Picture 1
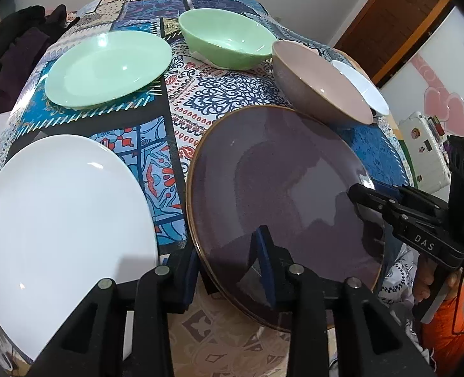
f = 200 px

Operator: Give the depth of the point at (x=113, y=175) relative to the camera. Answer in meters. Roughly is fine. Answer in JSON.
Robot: {"value_m": 0.12}
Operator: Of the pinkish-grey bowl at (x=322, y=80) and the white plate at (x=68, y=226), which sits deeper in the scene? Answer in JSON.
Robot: {"value": "pinkish-grey bowl"}
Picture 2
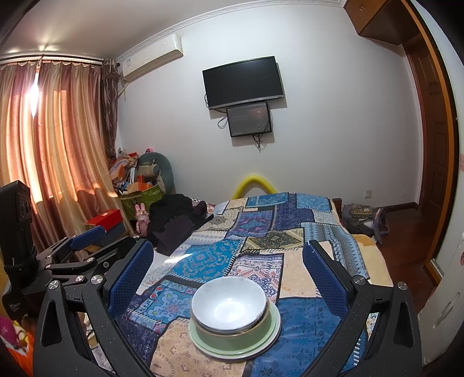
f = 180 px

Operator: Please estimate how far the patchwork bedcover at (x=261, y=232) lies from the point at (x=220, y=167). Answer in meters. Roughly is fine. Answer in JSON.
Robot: {"value_m": 1.14}
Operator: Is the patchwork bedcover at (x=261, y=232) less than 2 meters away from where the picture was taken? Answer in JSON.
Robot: {"value": true}
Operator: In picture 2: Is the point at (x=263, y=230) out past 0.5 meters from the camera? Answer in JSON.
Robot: {"value": true}
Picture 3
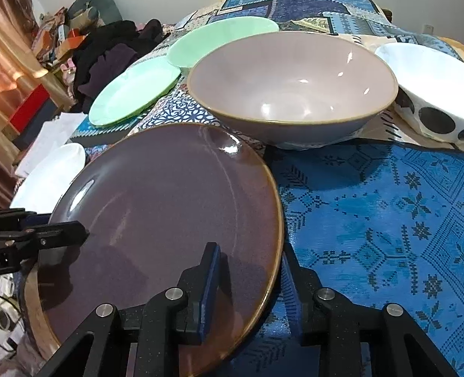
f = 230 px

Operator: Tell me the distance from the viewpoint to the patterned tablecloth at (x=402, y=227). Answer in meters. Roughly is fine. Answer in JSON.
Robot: {"value_m": 0.11}
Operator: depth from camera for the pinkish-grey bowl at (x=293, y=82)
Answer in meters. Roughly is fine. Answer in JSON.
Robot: {"value_m": 0.20}
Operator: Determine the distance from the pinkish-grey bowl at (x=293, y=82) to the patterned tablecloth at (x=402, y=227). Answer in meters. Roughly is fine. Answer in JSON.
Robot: {"value_m": 0.16}
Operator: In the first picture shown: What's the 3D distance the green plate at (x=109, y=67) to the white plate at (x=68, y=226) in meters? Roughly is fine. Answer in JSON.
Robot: {"value_m": 0.20}
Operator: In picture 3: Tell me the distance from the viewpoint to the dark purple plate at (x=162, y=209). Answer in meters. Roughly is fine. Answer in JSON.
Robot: {"value_m": 0.15}
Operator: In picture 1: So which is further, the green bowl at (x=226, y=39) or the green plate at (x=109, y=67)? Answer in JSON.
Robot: {"value": "green bowl"}
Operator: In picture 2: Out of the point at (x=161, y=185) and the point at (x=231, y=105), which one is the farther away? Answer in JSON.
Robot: {"value": "point at (x=161, y=185)"}
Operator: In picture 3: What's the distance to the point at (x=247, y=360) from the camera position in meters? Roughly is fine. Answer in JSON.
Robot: {"value_m": 0.09}
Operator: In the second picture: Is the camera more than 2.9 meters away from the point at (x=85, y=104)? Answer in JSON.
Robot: {"value": false}
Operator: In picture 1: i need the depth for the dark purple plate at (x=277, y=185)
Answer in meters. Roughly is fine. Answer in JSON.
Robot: {"value_m": 0.15}
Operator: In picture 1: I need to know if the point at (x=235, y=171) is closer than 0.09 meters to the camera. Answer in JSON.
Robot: {"value": false}
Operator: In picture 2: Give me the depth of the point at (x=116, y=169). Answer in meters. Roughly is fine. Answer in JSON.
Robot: {"value_m": 1.73}
